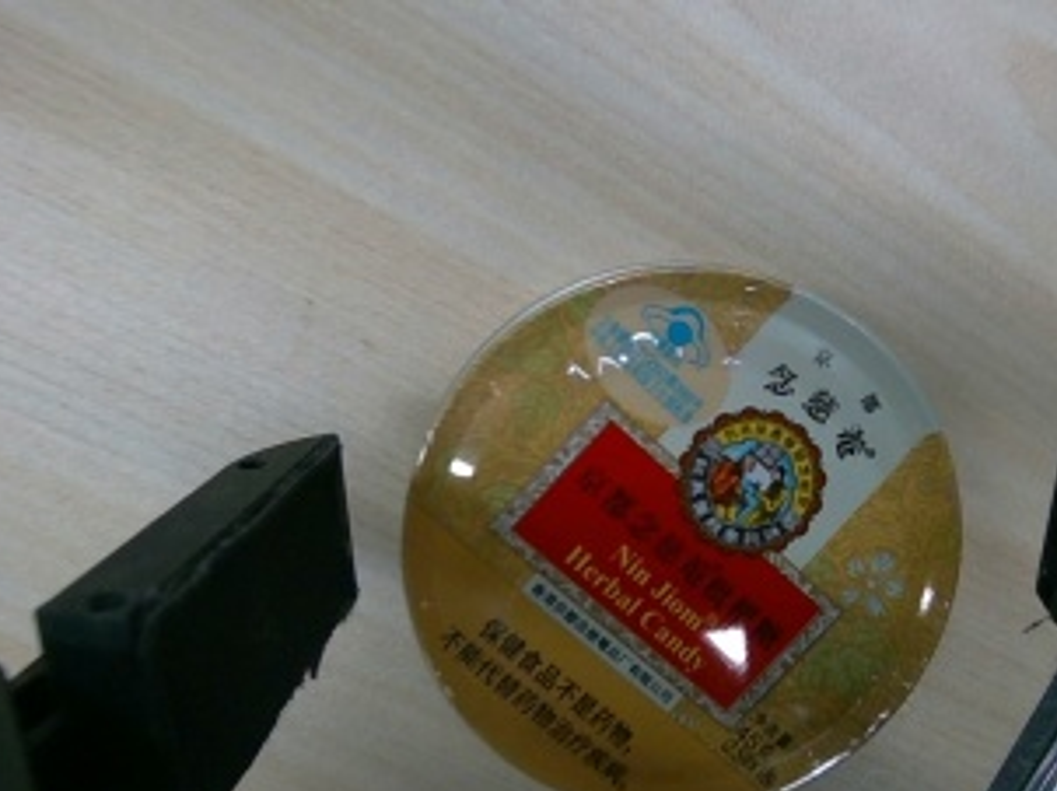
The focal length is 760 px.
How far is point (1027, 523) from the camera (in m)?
0.123
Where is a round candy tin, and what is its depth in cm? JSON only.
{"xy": [684, 516], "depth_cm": 9.3}
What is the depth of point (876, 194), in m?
0.115
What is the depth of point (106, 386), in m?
0.108
